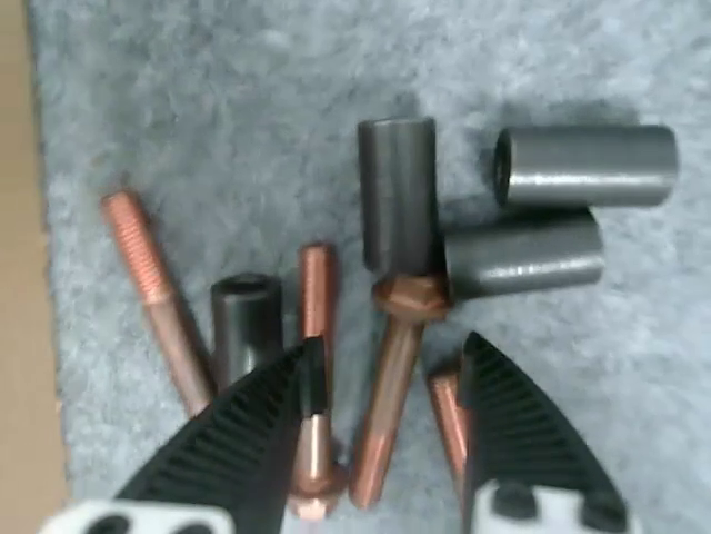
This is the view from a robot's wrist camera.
- distance the flanged bolt at [319, 289] to the hex-head bolt at [389, 413] (centimetres): 4
- line length the surface at [684, 477] to the surface at [27, 448] (centimetres): 18
- the flanged bolt at [319, 289] distance to camera (centimetres): 13
- d(the surface at [553, 464], the surface at [428, 318]) (centimetres): 4
- range the surface at [698, 406] to the surface at [373, 135] (centimetres): 11
